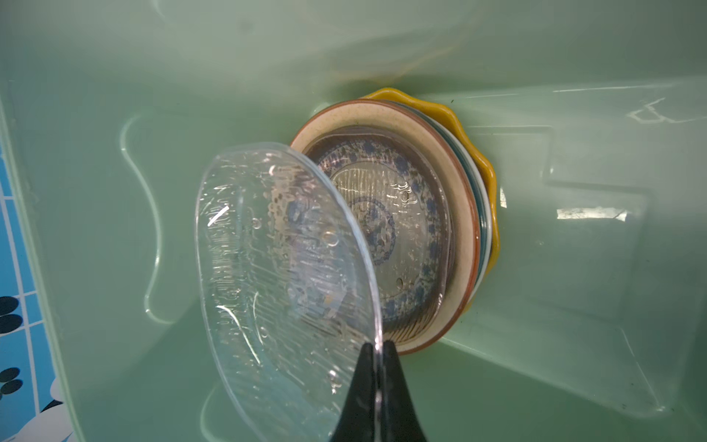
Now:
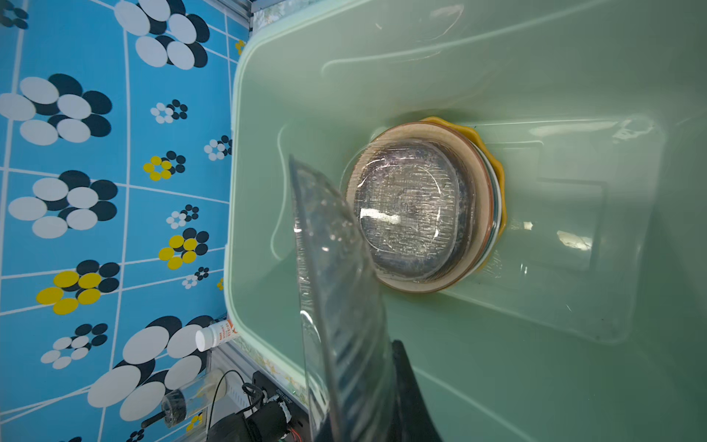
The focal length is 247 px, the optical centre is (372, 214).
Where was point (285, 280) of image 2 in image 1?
[183, 352]
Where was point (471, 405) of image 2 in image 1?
out of view
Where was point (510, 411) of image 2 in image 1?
out of view
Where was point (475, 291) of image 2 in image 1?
[457, 332]
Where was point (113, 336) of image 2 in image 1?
[29, 381]
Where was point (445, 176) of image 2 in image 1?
[407, 185]
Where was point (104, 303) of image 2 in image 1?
[3, 347]
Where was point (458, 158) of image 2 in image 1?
[424, 159]
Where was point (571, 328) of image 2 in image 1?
[588, 392]
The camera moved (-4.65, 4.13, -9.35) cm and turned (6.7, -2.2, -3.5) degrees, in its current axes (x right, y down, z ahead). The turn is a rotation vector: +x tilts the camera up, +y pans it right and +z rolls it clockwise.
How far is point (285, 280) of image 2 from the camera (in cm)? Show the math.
In image 1: (183, 352)
Lens distortion: small, but non-square pixels can throw off triangulation
Depth ≈ 27.3 cm
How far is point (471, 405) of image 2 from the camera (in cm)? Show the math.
In image 1: out of view, so can't triangulate
Depth ≈ 16.4 cm
